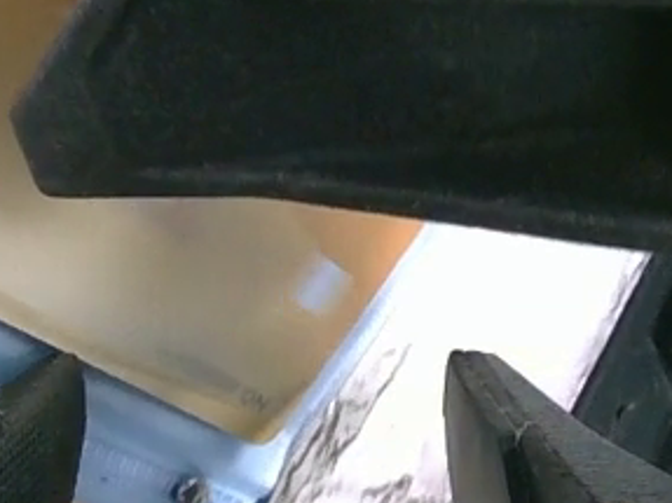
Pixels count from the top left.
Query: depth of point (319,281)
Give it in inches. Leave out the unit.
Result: 6.5
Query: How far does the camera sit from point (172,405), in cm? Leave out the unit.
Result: 15.9
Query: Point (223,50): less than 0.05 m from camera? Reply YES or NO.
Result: NO
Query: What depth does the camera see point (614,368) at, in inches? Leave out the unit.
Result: 9.9
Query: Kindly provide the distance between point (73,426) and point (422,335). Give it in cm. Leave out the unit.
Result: 8.4
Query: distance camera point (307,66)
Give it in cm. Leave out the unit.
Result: 9.9
